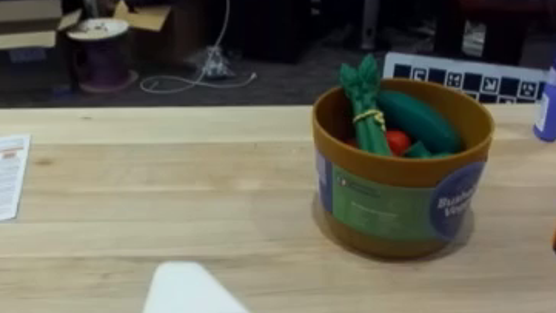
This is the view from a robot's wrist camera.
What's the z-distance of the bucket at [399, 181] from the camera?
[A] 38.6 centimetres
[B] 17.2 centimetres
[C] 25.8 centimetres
[A] 38.6 centimetres
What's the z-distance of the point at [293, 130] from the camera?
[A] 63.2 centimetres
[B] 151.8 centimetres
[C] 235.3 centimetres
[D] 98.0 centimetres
[A] 63.2 centimetres
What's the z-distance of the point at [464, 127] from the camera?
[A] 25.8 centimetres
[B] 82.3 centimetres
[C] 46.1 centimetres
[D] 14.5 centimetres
[C] 46.1 centimetres
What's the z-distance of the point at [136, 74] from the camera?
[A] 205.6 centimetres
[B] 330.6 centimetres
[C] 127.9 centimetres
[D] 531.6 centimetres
[B] 330.6 centimetres
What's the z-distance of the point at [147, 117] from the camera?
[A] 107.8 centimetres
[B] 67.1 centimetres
[B] 67.1 centimetres
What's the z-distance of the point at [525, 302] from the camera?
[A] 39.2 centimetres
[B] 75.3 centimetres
[A] 39.2 centimetres
